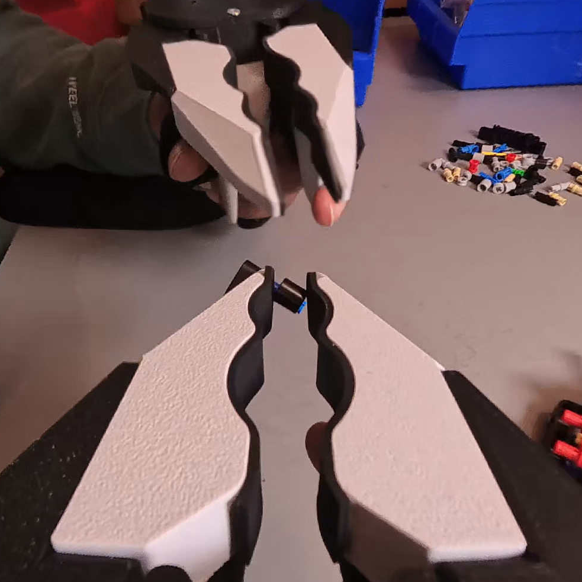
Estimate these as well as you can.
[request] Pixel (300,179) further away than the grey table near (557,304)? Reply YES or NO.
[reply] NO
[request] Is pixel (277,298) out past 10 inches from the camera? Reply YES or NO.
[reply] NO
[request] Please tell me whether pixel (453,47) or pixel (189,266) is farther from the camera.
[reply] pixel (453,47)
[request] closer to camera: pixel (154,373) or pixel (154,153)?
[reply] pixel (154,373)
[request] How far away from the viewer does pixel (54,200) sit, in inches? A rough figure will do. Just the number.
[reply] 13
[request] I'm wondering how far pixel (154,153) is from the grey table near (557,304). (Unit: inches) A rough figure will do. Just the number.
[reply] 10
